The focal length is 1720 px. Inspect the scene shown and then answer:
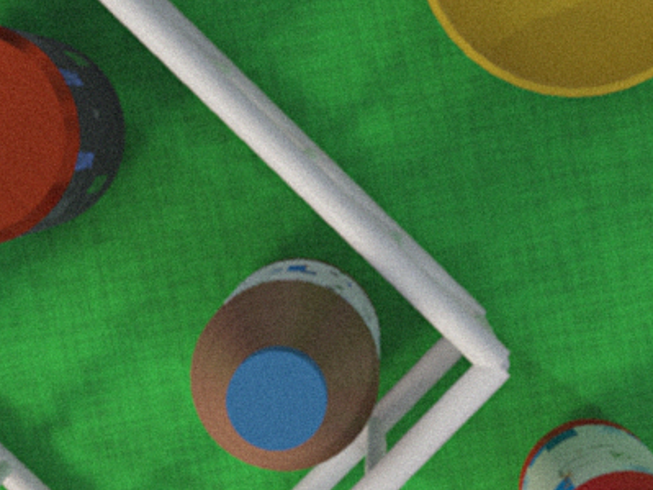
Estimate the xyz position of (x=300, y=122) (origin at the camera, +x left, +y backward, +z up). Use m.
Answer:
(0.010, -0.669, 0.048)

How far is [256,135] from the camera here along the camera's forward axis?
1.765 feet

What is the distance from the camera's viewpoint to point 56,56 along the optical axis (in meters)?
0.582

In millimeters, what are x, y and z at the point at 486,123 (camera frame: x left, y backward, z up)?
(-62, -667, 47)

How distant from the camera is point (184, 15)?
668mm

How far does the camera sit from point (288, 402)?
20.34 inches

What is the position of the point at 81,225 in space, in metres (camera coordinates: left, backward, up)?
(0.095, -0.675, 0.008)

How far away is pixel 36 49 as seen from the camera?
0.563 m

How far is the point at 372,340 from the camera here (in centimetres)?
56.7

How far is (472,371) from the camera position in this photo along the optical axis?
1.784 feet

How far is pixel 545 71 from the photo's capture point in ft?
2.119

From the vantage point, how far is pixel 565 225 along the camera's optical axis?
66.9 cm
